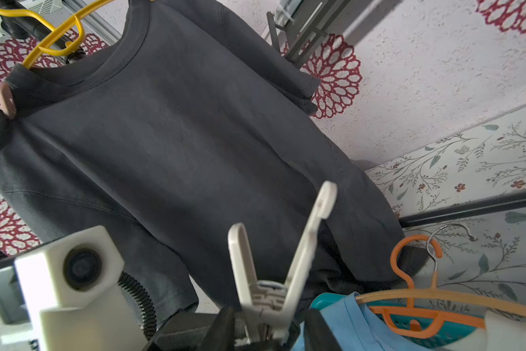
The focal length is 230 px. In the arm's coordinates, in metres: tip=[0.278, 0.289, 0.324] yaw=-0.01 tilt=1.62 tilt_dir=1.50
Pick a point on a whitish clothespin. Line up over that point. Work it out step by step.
Whitish clothespin: at (273, 313)
Going straight down, the gripper lands at: (272, 323)
Gap right in the picture ≈ 0.004 m
Gap up in the picture ≈ 0.001 m
Picture right, in the arm's axes = (cos(yaw), sin(yaw)) = (cos(-0.01), sin(-0.01)) = (1.000, -0.010)
Picture up, in the arm's axes = (-sin(yaw), cos(yaw)) = (0.010, 1.000)
Move = gap right × picture right + gap up × picture up = 0.004 × (1.000, -0.010) + 0.001 × (0.010, 1.000) = (0.004, 0.001) m
Target = tip + move = (0.278, 0.289) + (0.004, 0.001) = (0.282, 0.290) m
Distance to move = √(0.004² + 0.001²) = 0.004 m
Lined up already (within 0.02 m)? 0.004 < 0.02, so yes
